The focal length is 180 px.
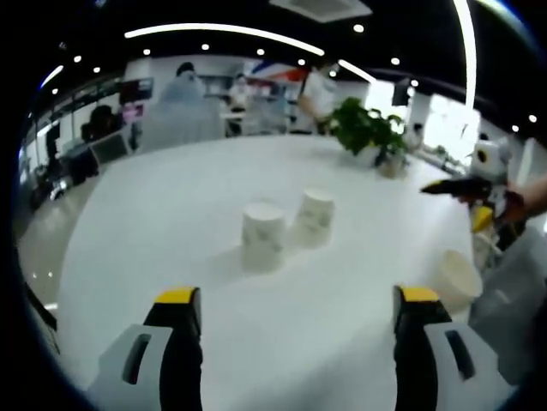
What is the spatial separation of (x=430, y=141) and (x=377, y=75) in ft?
8.249

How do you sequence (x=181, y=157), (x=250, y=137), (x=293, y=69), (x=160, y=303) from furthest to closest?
(x=293, y=69) > (x=250, y=137) > (x=181, y=157) > (x=160, y=303)

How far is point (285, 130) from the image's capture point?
2396 mm

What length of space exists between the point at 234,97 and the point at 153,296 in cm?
474.4

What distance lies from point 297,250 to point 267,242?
0.265ft

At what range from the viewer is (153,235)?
0.932 ft

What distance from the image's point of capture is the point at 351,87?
4.612 m

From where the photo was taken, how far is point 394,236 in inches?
12.84

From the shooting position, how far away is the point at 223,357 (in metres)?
0.137

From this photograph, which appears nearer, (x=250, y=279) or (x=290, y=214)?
(x=250, y=279)

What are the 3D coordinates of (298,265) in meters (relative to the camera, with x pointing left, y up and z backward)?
(-0.037, -0.089, -0.260)

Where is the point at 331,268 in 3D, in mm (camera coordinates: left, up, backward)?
(-87, -95, -256)

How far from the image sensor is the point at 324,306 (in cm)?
20.0

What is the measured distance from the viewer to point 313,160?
737 mm

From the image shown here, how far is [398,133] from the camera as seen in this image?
0.586 m

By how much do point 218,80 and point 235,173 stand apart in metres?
4.688

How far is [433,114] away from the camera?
2907mm

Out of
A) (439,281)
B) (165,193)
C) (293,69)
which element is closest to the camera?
(439,281)

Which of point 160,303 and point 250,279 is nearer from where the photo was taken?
point 160,303

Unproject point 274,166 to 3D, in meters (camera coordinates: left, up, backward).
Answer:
(-0.003, 0.136, -0.623)

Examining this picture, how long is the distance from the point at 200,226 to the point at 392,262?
35.8 centimetres

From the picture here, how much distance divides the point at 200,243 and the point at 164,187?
0.892 ft

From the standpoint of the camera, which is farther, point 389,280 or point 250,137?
point 250,137
